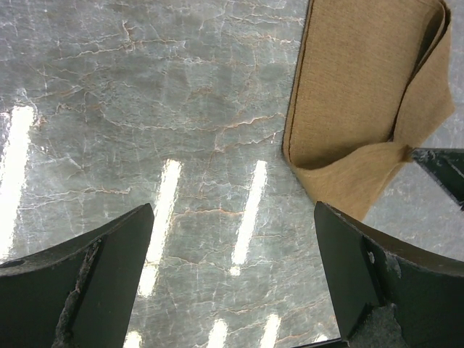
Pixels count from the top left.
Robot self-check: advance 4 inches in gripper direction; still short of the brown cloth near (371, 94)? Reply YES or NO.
YES.
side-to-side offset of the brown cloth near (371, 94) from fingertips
That's 18.1 centimetres to the right.
